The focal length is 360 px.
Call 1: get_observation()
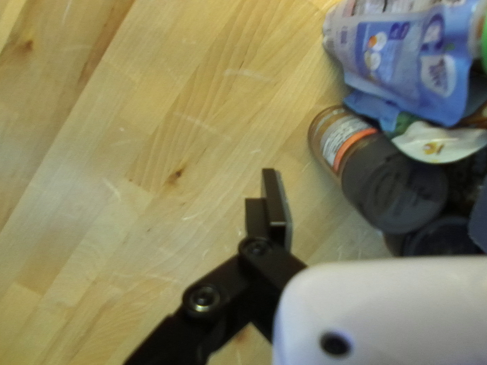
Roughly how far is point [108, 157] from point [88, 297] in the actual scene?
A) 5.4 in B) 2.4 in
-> A
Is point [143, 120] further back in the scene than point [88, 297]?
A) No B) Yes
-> A
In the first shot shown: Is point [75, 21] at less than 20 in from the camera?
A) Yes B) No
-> A
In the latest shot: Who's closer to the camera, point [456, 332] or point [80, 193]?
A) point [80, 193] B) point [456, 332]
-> B
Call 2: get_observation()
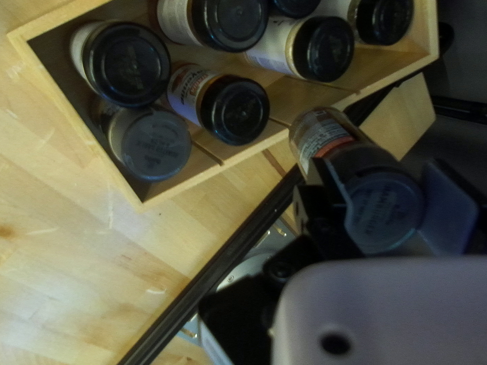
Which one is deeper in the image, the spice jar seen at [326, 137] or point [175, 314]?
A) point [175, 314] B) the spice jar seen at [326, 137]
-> A
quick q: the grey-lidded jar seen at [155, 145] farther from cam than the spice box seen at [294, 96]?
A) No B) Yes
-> A
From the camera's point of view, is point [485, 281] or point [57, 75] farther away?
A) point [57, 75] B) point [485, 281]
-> A
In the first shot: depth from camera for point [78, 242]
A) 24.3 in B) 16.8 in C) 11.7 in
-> C
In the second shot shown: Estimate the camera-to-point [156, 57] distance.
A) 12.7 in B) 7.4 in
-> B
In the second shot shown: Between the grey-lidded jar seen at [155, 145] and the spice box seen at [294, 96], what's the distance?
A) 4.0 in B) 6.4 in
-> B
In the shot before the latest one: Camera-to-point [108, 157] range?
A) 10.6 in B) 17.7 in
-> A
